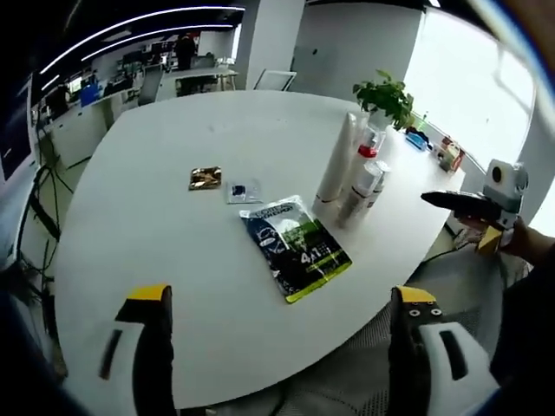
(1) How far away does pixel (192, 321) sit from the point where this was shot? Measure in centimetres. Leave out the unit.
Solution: 17.0
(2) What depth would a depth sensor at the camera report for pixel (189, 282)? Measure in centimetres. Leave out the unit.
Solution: 20.3
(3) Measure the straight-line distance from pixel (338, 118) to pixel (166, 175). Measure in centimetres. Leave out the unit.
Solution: 81.3
